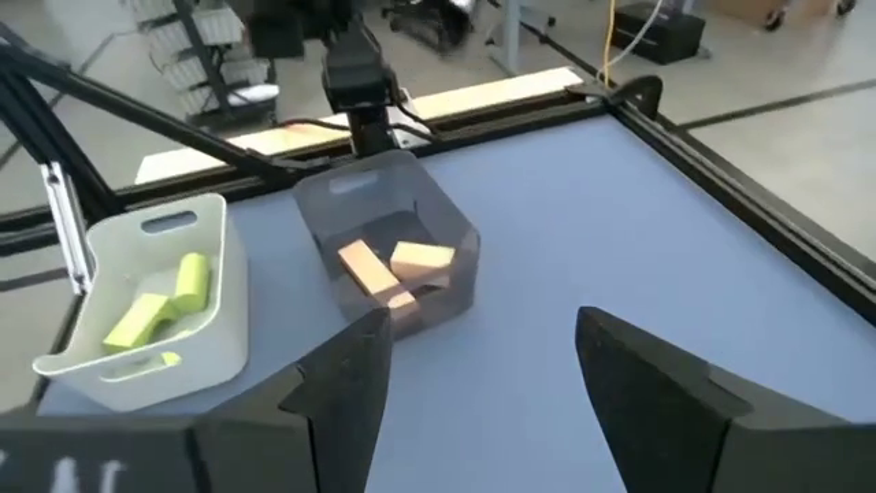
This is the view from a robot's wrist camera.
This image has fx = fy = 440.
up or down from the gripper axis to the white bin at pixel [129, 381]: Down.
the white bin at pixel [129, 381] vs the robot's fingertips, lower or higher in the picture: Lower.
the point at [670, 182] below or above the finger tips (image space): Above.
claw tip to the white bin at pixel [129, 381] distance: 363 mm.
